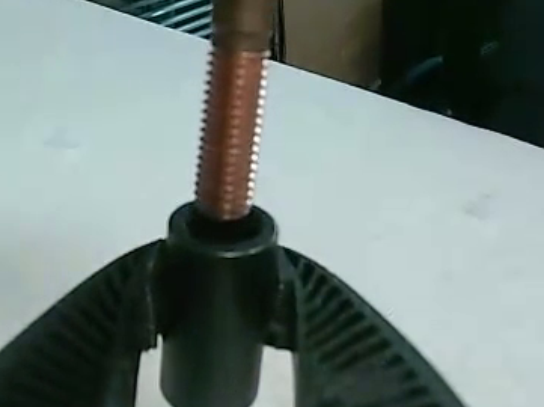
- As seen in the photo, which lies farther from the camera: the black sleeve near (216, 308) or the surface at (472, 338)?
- The more distant is the surface at (472, 338).
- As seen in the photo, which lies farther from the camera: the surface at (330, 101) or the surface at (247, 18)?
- The more distant is the surface at (330, 101).
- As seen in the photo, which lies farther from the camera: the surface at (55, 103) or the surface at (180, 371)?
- The more distant is the surface at (55, 103).
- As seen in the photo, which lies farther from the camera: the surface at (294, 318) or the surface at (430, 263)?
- The more distant is the surface at (430, 263).
